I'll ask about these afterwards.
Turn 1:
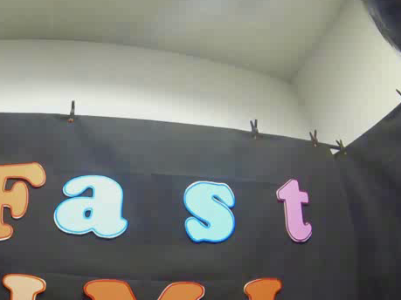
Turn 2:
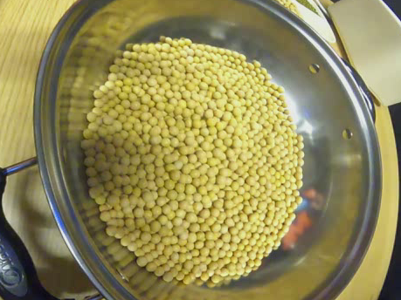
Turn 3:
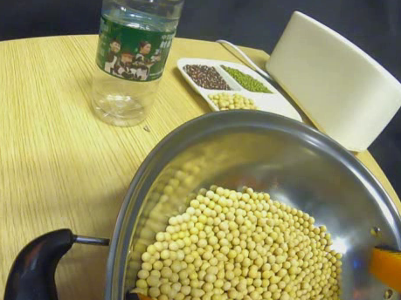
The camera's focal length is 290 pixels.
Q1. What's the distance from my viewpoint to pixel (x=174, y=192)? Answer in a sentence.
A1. In camera coordinates, pixel (x=174, y=192) has a depth of 18.1 centimetres.

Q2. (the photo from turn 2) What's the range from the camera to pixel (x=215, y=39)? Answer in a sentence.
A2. The z-distance from the camera to pixel (x=215, y=39) is 22.0 centimetres.

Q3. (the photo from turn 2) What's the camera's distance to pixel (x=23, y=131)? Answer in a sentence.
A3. The distance from the camera to pixel (x=23, y=131) is 14.3 centimetres.

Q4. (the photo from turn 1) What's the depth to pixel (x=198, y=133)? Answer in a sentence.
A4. The distance between the lens and pixel (x=198, y=133) is 97.2 centimetres.

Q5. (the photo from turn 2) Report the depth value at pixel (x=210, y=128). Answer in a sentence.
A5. Pixel (x=210, y=128) is at a depth of 20.1 centimetres.

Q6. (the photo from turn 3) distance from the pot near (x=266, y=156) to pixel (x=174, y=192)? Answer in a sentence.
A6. The distance of the pot near (x=266, y=156) from pixel (x=174, y=192) is about 9.2 centimetres.

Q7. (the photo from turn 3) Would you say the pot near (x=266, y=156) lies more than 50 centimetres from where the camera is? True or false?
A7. false

